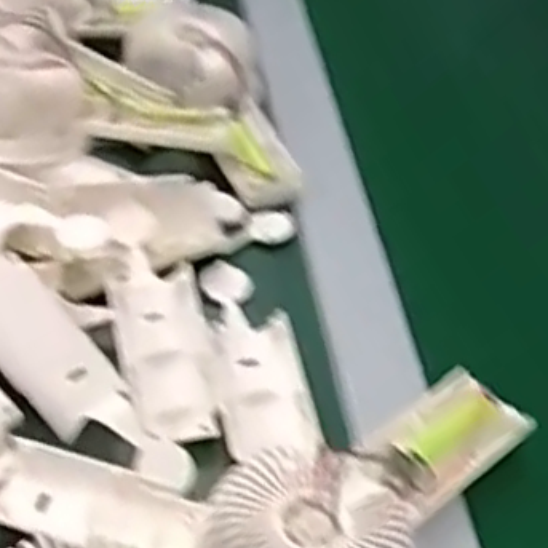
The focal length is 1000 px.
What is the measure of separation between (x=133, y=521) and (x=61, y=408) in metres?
0.065

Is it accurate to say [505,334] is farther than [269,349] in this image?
Yes

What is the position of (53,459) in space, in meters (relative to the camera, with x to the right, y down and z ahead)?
(-0.094, 0.079, 0.414)

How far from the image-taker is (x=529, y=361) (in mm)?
630

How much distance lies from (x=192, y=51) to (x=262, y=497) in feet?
1.056

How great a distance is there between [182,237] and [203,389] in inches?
3.70

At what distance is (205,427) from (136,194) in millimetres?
140

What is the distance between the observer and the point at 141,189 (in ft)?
1.699

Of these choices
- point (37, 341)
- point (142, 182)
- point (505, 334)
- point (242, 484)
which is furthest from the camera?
point (505, 334)

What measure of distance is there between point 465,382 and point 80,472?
17.7 centimetres

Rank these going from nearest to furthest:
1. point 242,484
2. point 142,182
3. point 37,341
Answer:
point 242,484 → point 37,341 → point 142,182

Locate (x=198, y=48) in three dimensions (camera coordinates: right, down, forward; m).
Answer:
(-0.046, -0.137, 0.613)

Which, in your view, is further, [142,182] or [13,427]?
[142,182]

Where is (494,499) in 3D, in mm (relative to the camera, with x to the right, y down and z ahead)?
(126, 130, 584)

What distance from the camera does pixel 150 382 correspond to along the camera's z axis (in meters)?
0.452

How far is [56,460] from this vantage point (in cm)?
41.5

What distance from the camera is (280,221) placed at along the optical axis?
1.828 ft

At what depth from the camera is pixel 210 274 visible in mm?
520

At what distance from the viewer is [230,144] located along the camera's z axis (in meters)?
0.565

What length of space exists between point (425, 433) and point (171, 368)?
0.386ft

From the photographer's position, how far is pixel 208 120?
56.6 cm

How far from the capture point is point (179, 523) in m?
0.403

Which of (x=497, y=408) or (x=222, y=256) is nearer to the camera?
(x=497, y=408)
